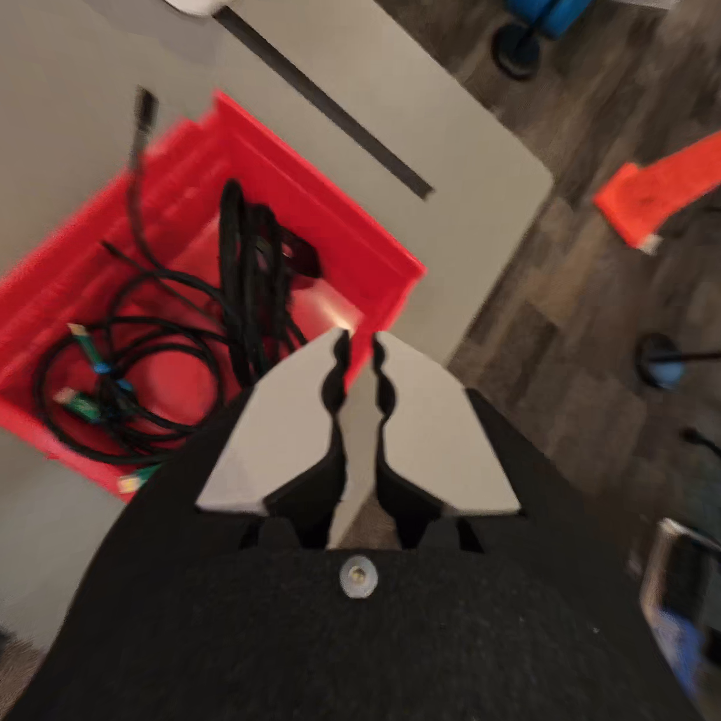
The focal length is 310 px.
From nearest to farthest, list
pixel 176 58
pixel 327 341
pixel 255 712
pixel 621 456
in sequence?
pixel 255 712
pixel 327 341
pixel 176 58
pixel 621 456

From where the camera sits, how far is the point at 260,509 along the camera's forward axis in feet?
0.20

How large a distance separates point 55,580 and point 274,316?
29.2 centimetres

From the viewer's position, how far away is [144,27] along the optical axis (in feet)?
1.07

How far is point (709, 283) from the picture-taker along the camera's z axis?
5.007ft

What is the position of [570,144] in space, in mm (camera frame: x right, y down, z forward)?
(935, -965, 1391)

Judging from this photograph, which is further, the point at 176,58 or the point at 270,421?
the point at 176,58

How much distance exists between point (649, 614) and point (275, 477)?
3.911ft

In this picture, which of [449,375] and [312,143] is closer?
[449,375]

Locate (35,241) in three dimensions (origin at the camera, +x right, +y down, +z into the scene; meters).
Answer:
(-0.296, -0.108, 0.287)

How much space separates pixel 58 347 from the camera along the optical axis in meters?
0.24

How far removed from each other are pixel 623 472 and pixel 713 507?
0.52 meters

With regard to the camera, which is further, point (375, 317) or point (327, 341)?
point (375, 317)

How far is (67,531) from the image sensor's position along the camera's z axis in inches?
10.77

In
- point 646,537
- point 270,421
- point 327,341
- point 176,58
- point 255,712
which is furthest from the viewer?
point 646,537

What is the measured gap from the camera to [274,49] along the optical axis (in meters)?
0.36

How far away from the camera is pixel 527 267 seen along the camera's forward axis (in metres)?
1.27

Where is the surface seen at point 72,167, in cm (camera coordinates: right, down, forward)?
(-27.4, -18.4, 29.9)

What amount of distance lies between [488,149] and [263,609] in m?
0.54

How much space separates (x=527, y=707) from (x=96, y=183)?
0.44 meters

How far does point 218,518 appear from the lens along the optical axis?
61mm

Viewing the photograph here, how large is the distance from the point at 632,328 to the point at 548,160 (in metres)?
0.82

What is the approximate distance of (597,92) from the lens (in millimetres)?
1467
